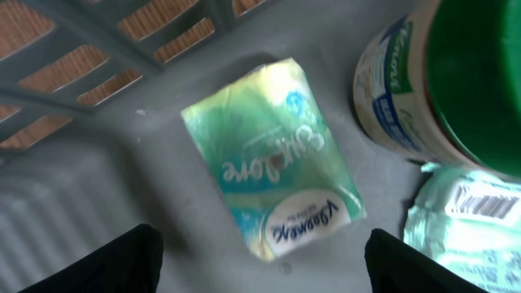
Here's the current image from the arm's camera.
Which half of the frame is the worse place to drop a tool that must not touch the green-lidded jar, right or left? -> right
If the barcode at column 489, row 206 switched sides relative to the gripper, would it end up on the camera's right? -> no
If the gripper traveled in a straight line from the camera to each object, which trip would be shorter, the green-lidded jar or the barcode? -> the green-lidded jar
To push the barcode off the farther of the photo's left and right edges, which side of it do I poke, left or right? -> right
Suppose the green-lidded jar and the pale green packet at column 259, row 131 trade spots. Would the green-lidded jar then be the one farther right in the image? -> no
